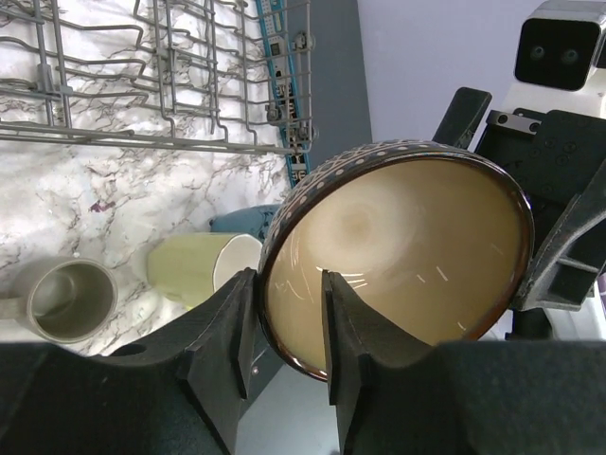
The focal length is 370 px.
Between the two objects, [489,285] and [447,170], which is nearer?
[447,170]

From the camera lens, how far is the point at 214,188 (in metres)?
0.482

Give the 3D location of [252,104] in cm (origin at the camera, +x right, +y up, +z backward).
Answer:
(-7.8, 18.4, -53.6)

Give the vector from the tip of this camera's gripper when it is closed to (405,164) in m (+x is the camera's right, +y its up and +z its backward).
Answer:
(0.048, 0.047, -0.006)

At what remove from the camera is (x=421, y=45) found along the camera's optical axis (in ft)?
2.375

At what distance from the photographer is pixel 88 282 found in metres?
0.319

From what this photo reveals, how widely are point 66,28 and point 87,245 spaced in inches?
7.50

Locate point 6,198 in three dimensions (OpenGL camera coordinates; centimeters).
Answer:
(-23.6, 2.6, -28.9)

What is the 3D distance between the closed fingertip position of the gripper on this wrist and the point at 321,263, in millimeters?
38

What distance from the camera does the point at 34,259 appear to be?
30.8 centimetres

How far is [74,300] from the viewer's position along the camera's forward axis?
32.3 cm

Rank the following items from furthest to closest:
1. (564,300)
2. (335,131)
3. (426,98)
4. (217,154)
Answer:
(426,98), (335,131), (217,154), (564,300)

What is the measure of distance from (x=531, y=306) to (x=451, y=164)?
0.276 feet

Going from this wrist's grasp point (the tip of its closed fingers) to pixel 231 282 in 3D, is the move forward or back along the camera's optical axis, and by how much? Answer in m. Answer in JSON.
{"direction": "back", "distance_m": 0.024}

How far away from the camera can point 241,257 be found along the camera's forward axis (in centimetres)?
37.9

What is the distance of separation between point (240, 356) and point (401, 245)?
0.111 meters

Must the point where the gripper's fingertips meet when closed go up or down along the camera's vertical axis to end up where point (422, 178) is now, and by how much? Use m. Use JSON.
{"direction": "up", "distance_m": 0.042}

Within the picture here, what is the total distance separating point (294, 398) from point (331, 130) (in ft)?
1.610

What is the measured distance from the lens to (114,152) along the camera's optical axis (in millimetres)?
363

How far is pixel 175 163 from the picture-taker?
16.84 inches

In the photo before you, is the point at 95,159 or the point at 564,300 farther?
the point at 95,159

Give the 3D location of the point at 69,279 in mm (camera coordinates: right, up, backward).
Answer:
(-206, -41, -320)

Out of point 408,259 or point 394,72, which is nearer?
point 408,259

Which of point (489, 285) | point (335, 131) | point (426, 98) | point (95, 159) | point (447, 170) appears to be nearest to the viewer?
point (447, 170)

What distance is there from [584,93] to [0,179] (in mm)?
415

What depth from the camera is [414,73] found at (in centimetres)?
75.0

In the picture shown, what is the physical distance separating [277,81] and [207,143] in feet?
0.608
